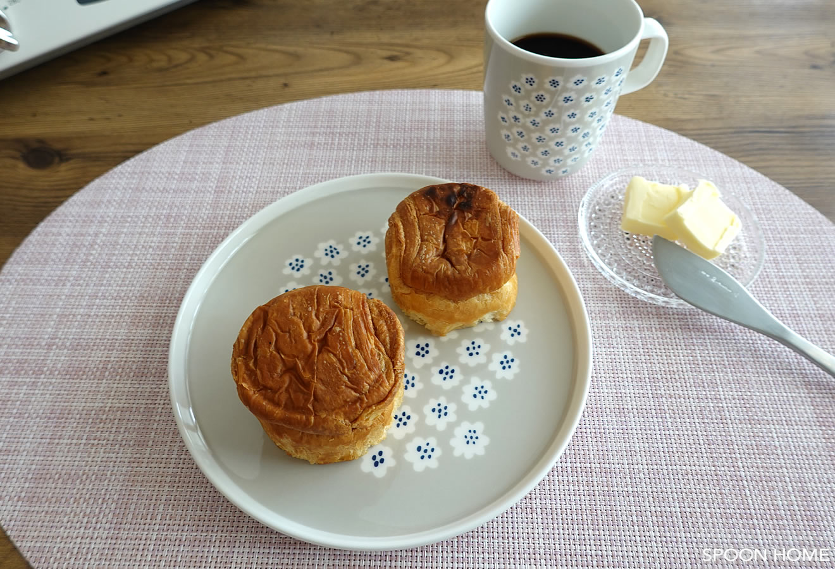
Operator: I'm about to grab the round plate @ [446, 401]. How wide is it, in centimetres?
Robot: 19.1 centimetres
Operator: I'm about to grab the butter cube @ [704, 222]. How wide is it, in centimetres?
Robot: 3.4 centimetres
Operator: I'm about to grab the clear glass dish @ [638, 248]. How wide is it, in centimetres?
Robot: 10.2 centimetres
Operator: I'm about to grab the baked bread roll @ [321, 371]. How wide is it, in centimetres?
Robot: 7.6 centimetres
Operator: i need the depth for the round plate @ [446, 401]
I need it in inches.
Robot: 12.6 inches
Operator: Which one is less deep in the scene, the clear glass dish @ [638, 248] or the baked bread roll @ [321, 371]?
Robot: the baked bread roll
